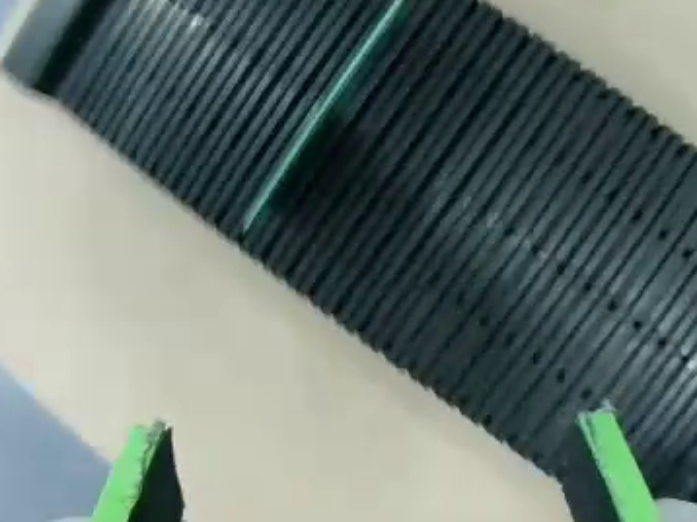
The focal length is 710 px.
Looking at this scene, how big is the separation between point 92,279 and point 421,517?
9.31 inches

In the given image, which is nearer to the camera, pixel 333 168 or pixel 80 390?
pixel 333 168

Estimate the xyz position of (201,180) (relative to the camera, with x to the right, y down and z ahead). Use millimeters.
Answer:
(-78, -43, 369)

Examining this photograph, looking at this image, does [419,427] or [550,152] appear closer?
[550,152]

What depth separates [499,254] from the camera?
341mm

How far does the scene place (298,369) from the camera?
0.385m

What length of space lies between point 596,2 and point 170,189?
0.826 feet

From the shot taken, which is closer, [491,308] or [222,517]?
[491,308]

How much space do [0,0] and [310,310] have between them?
140.7 cm

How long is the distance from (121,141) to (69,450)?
126.7cm

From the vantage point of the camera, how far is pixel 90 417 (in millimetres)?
419

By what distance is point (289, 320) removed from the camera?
1.257ft

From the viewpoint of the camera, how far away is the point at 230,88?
1.188 ft

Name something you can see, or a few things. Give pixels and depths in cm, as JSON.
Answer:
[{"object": "rack", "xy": [534, 250], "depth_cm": 33.8}, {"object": "PCB", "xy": [330, 110], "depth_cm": 34.9}]

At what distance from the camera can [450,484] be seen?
0.365 meters

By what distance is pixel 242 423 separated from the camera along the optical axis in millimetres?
396

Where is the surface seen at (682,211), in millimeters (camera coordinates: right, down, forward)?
(165, -24, 322)

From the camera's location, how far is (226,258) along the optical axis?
1.270ft
